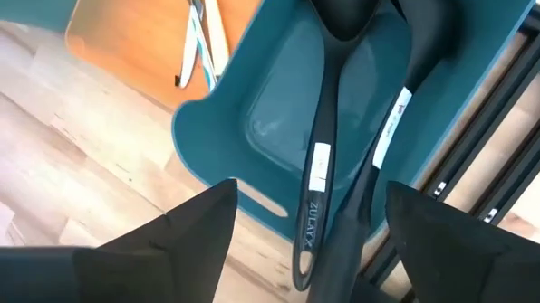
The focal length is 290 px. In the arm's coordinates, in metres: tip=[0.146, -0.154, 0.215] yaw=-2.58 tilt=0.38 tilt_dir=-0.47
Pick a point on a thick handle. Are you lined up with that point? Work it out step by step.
Thick handle: at (339, 261)
Where the gripper would land: (333, 161)
Offset right in the picture ≈ 0.007 m
Offset up in the picture ≈ -0.064 m
Picture right, in the arm's axes = (cos(yaw), sin(yaw)) = (cos(-2.58), sin(-2.58)) = (-0.846, -0.533)
Picture up, in the arm's axes = (-sin(yaw), cos(yaw)) = (0.533, -0.846)
Move = offset right × picture right + offset up × picture up = 0.007 × (-0.846, -0.533) + (-0.064) × (0.533, -0.846) = (-0.040, 0.050) m
Goal = tip + move = (0.146, -0.154) + (-0.040, 0.050) = (0.106, -0.104) m
Distance to move = √((-0.040)² + 0.050²) = 0.064 m
Lined up (within 0.02 m)? 0.064 ≥ 0.02, so no
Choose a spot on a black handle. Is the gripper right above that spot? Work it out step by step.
Black handle: at (317, 175)
Where the gripper would land: (333, 161)
Offset right in the picture ≈ -0.011 m
Offset up in the picture ≈ -0.010 m
Picture right, in the arm's axes = (cos(yaw), sin(yaw)) = (cos(-2.58), sin(-2.58)) = (-0.846, -0.533)
Picture up, in the arm's axes = (-sin(yaw), cos(yaw)) = (0.533, -0.846)
Move = offset right × picture right + offset up × picture up = -0.011 × (-0.846, -0.533) + (-0.010) × (0.533, -0.846) = (0.004, 0.014) m
Goal = tip + move = (0.146, -0.154) + (0.004, 0.014) = (0.150, -0.140) m
Distance to move = √(0.004² + 0.014²) = 0.015 m
Lined up (within 0.02 m)? 0.015 < 0.02, so yes
